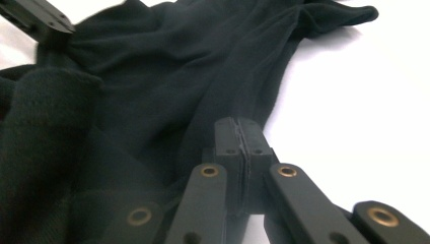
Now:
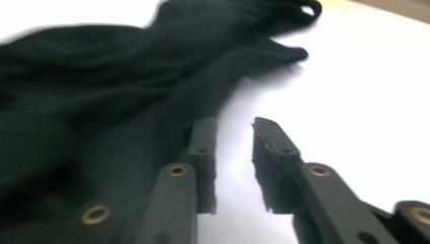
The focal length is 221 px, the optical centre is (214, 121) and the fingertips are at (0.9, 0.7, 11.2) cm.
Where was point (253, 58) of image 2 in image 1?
[318, 13]
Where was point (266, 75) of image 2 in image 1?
[326, 37]
